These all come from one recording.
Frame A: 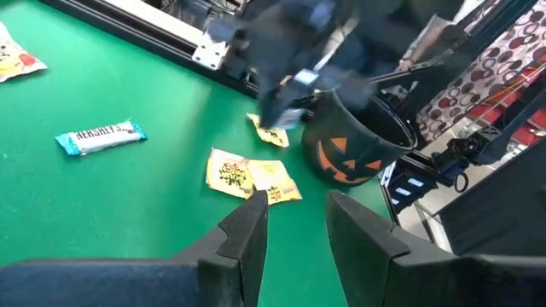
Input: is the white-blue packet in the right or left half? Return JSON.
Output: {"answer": "left"}
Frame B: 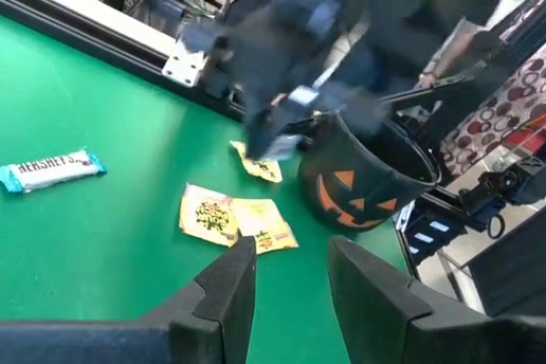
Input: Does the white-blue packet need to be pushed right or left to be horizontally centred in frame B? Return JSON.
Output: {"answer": "right"}
